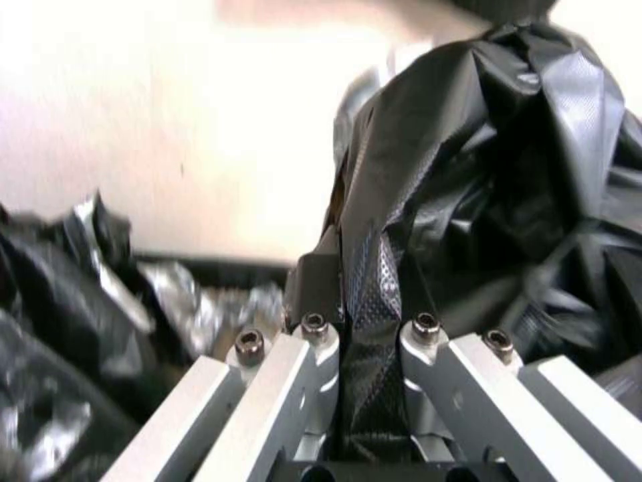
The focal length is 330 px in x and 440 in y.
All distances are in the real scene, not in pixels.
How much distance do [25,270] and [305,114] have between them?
306mm

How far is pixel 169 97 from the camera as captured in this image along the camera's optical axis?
36.7cm

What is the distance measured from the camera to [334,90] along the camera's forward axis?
1.327ft

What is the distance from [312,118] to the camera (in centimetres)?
41.8

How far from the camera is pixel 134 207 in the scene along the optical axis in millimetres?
431

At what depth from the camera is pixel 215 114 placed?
388 millimetres

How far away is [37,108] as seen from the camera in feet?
1.125

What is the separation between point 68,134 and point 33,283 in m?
0.146

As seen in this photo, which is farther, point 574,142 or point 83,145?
point 83,145

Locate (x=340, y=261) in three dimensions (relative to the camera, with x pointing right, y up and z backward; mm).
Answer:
(6, -5, -118)

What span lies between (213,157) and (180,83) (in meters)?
0.078

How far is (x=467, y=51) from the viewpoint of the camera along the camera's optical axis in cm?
13.1

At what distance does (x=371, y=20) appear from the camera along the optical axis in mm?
369

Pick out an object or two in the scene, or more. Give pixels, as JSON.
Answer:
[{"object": "film", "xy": [374, 268]}]

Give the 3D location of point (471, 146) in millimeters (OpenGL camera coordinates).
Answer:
(62, 30, -136)

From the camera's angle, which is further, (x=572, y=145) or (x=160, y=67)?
(x=160, y=67)

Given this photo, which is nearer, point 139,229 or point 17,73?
point 17,73

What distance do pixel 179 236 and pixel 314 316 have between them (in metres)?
0.425
